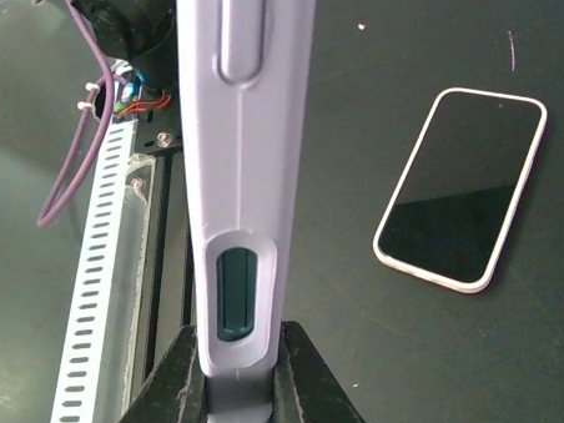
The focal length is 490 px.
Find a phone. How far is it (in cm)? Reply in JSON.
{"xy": [442, 233], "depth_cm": 32.3}
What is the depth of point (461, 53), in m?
0.400
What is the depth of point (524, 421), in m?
0.265
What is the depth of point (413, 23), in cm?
43.5
